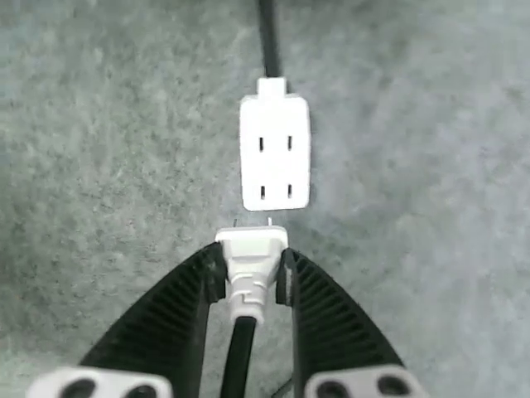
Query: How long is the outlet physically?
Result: 5.3 centimeters
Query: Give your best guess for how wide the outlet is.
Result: 2.8 centimeters
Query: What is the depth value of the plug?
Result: 13.1 centimeters
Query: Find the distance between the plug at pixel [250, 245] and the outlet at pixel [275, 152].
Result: 4.1 centimeters
